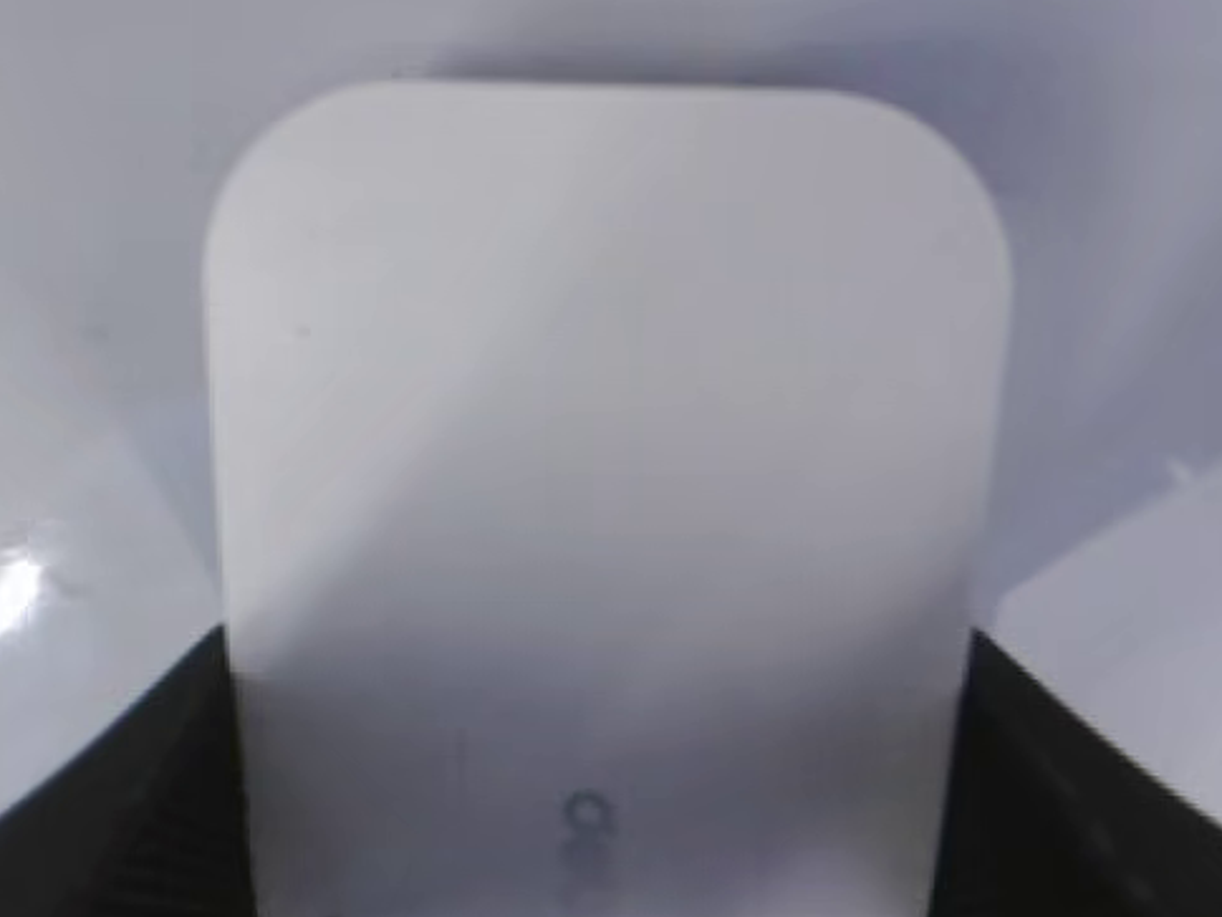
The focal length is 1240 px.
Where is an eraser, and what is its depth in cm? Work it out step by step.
Position in the image: (609, 433)
Edge pixels: (225, 586), (968, 586)
Size in pixels = 968 - 225 = 743 px
Physical size ~ 6.0 cm
Distance = focal length * physical size / size in pixels = 1240 * 6.0 / 743 = 10.0 cm
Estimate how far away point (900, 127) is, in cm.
9.1
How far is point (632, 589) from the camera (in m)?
0.100
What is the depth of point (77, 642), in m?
0.141
